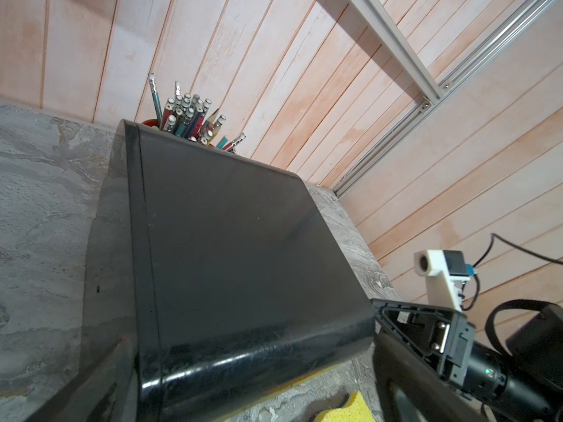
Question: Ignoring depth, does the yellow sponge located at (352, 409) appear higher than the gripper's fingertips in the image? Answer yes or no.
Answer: No.

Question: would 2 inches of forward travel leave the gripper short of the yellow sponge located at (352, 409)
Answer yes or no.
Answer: yes

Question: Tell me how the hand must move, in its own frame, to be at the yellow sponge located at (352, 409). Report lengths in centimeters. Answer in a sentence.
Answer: In gripper coordinates, the offset from the fingertips to the yellow sponge located at (352, 409) is 13.3 centimeters right, 28.2 centimeters down and 11.6 centimeters forward.

